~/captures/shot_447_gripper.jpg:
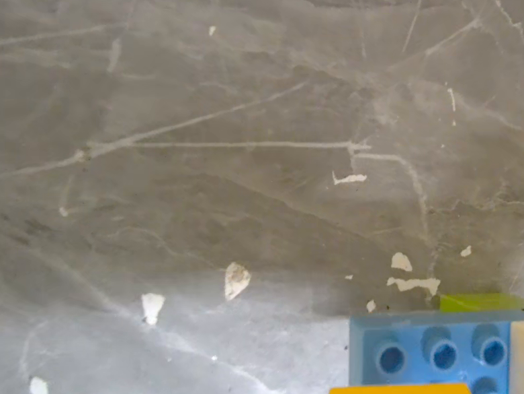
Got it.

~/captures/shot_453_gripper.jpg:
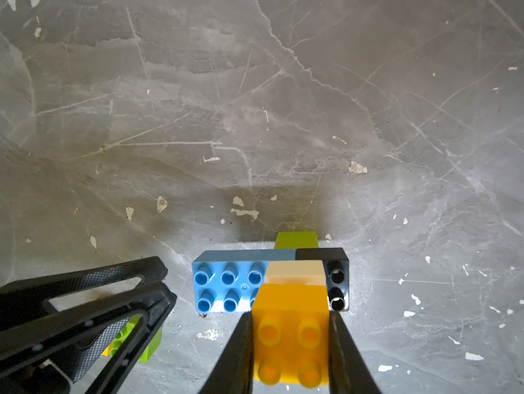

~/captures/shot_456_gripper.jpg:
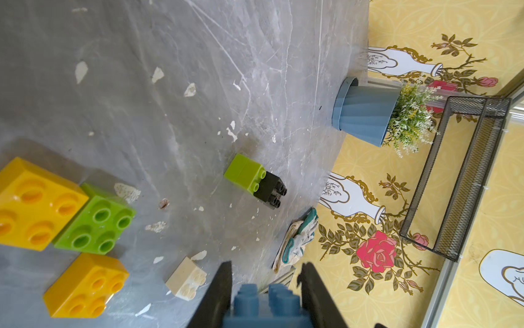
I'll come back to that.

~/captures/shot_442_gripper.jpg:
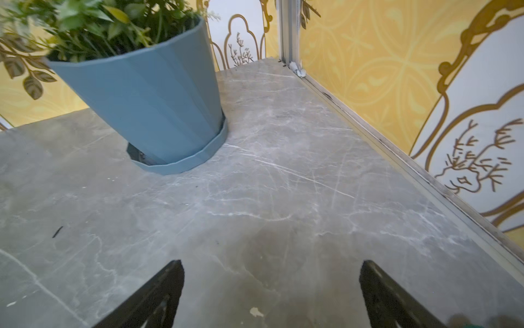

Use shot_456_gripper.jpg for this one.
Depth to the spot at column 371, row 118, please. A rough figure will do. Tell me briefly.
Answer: Depth: 474 mm.
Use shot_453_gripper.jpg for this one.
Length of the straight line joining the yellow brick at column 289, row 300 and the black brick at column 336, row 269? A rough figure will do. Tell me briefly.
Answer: I get 51 mm.
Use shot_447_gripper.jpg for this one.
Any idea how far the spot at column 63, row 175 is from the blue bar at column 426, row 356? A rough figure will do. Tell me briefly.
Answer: Around 133 mm.
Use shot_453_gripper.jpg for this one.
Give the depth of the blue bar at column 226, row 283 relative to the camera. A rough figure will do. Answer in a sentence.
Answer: The camera is 137 mm from the blue bar at column 226, row 283.
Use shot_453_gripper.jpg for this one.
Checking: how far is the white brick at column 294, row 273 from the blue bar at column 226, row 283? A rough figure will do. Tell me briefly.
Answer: I'd say 54 mm.
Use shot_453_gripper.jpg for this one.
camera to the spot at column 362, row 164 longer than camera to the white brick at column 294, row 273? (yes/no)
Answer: Yes
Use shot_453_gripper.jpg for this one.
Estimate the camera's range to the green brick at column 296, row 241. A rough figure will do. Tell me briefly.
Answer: Estimated at 164 mm.
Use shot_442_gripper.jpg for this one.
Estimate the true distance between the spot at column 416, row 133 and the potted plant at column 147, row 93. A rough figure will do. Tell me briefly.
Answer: It comes to 328 mm.
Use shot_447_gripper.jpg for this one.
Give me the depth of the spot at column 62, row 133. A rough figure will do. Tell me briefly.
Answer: Estimated at 180 mm.
